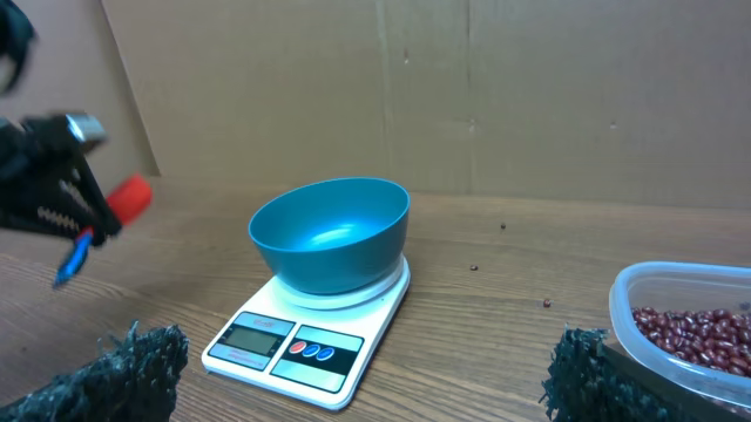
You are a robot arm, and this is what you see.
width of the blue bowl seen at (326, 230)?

139 mm

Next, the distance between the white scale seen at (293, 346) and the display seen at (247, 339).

52 mm

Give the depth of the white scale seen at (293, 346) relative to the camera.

341 mm

